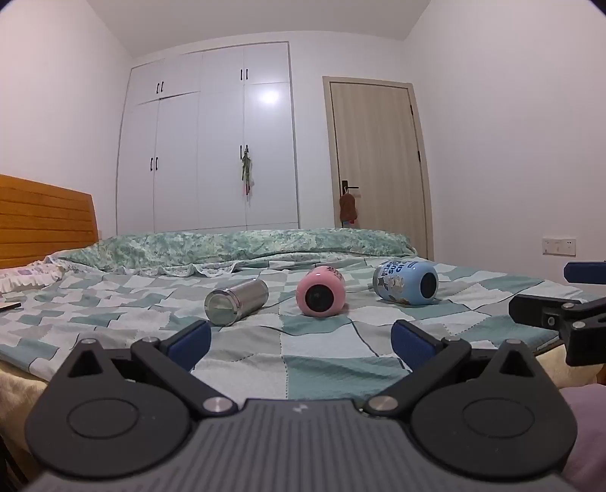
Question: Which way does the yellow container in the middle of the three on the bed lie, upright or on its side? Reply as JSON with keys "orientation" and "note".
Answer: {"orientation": "on its side", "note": "the middle container is pink, not yellow"}

Question: What distance separates the blue cup at pixel <406, 283> from the camera, in millimetres? Number only.
Answer: 469

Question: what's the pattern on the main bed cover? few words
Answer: teal, grey and white checks

Question: What is the depth value of the checked quilt at pixel <322, 363>, in millimetres? Number only.
Answer: 253

Question: is the pink cup at pixel <321, 290> further away than 960 millimetres from cam
True or false?
Answer: False.

Question: Estimate the camera's range to the steel cup at pixel <236, 302>. Report lengths in millimetres. Number only.
Answer: 439

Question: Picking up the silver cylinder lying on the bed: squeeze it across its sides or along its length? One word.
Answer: Sides

